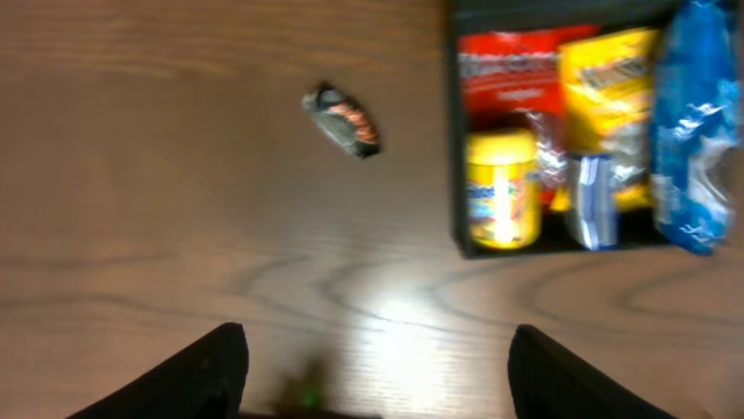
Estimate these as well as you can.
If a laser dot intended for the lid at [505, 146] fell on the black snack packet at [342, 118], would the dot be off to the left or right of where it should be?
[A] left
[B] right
[A]
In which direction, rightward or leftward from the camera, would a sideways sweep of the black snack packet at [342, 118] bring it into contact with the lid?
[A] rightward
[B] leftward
[A]
